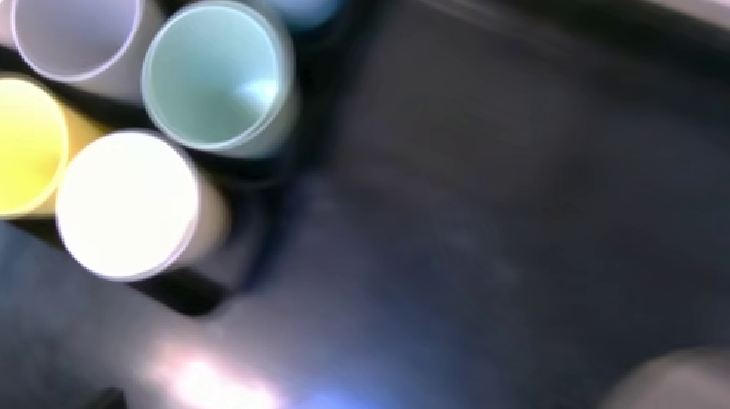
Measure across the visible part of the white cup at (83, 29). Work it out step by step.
Actual size ~ 7.5 cm
Endpoints: (14, 11), (147, 46)
Size in pixels = sqrt((147 - 14)**2 + (46 - 11)**2) = 138 px
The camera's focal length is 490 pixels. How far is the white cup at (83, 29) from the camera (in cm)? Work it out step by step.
Distance from the camera = focal length * actual size / size in pixels = 490 * 7.5 / 138 = 26.6 cm
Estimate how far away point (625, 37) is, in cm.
28.1
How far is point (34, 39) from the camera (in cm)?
25.3
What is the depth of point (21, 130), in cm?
26.5
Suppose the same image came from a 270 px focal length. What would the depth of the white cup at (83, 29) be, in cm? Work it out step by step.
Distance from the camera = focal length * actual size / size in pixels = 270 * 7.5 / 138 = 14.7 cm
